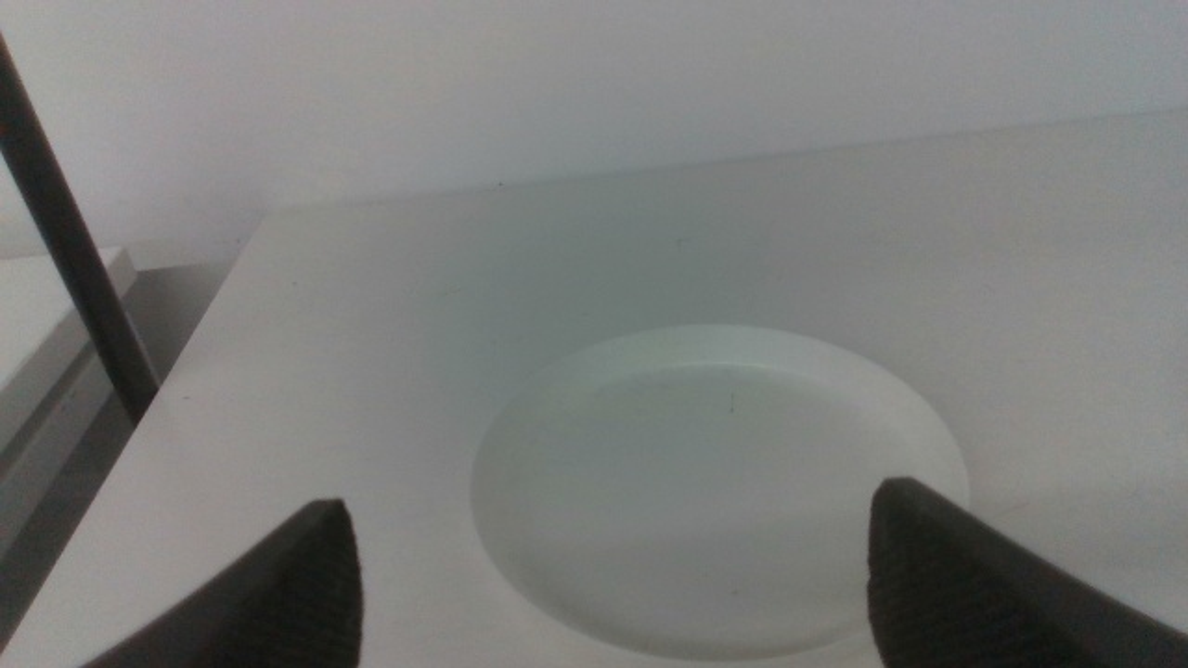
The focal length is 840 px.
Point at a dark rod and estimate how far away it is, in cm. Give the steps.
Pixel: (67, 221)
Edges: (43, 240), (83, 222)
Apparent size = √((83 − 43)² + (240 − 222)²) = 44 px
Actual size ≈ 1.9 cm
Distance = focal length × actual size ÷ apparent size = 840 × 1.9 ÷ 44 = 36.3 cm
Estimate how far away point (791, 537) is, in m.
0.314
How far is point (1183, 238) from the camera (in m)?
0.489
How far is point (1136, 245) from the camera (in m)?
0.483
